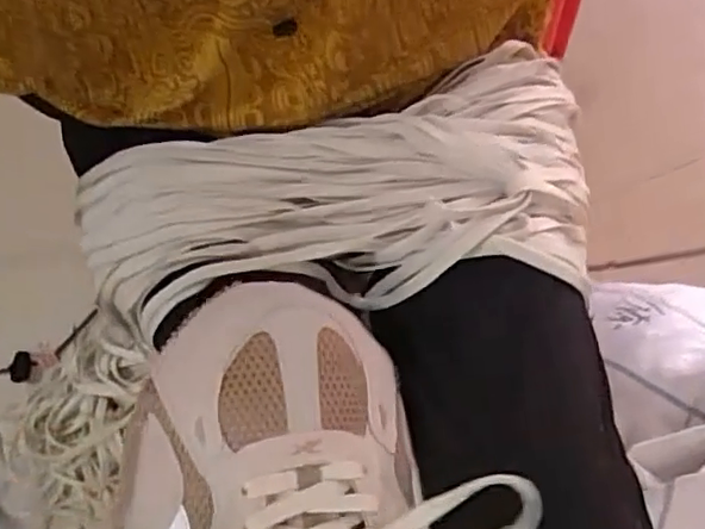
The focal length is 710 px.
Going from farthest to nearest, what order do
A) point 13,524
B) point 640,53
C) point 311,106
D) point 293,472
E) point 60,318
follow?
1. point 640,53
2. point 60,318
3. point 13,524
4. point 311,106
5. point 293,472

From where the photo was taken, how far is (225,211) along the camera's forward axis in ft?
1.262

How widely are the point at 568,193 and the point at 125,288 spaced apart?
0.824 ft

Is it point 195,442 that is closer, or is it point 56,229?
point 195,442

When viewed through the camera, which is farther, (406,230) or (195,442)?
(406,230)

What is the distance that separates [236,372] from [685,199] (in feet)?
2.308

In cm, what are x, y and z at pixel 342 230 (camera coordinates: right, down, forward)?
(-0.6, -1.9, 38.7)

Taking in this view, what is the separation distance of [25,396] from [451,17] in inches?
24.09

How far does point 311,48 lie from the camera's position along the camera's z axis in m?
0.355

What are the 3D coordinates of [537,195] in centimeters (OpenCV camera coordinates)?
(9.9, -3.7, 37.7)

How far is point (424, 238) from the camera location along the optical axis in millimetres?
381

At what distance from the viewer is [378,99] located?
0.409m

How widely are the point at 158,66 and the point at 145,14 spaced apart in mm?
37

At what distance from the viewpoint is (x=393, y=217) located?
0.383 meters

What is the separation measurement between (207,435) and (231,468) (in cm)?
1.8

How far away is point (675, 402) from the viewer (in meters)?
0.617

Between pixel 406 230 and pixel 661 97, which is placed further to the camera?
pixel 661 97

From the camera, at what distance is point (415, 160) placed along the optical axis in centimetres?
38.1

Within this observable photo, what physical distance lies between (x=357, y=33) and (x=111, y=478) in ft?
1.778

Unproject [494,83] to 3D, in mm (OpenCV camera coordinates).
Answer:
(82, -104, 407)

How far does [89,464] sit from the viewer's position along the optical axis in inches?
27.82

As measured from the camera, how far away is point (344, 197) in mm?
385

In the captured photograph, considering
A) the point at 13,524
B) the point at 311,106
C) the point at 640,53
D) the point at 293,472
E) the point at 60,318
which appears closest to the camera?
the point at 293,472
